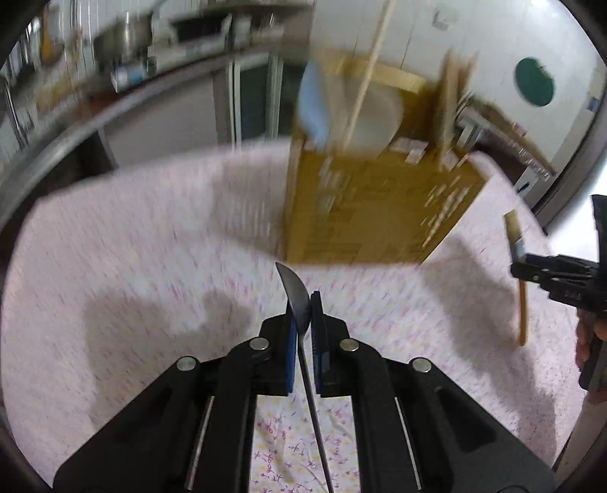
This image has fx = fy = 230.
* **depth reading for point (279,242):** 236 millimeters
* **point (320,378) z distance from camera:** 67 millimeters
* **camera range to point (458,303):** 220 millimeters
